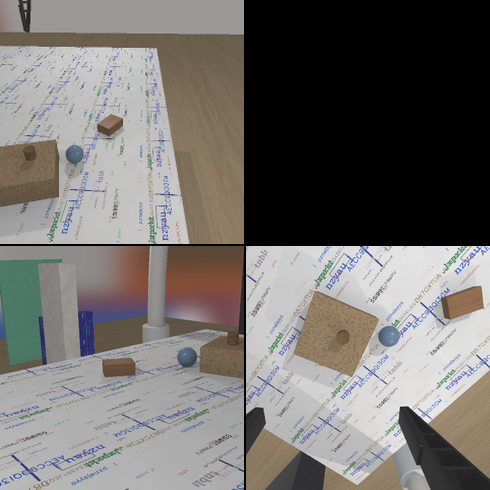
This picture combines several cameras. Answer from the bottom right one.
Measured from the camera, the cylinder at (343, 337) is 34 cm away.
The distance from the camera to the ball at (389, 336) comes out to 39 cm.
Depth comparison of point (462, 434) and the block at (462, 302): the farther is point (462, 434).
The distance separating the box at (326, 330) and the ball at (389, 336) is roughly 12 cm.
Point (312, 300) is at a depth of 34 cm.
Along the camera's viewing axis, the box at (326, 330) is 36 cm out.
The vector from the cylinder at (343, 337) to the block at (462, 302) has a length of 24 cm.
